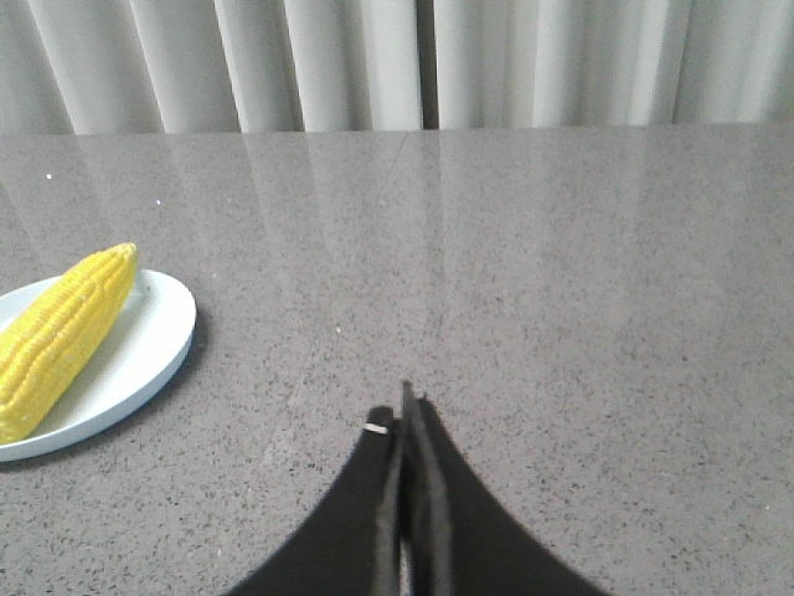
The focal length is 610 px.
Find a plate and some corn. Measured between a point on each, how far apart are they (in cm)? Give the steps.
Plate: pixel (142, 353), depth: about 41.7 cm
Corn: pixel (47, 344), depth: about 37.1 cm
Gap in the image plane: about 3.9 cm
Depth gap = 41.7 - 37.1 = 4.6 cm
Total distance = sqrt(gap in the image plane^2 + depth gap^2) = sqrt(3.9^2 + 4.6^2) = 6.0 cm
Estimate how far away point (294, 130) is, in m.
0.822
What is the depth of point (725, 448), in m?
0.319
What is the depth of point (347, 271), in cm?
49.5
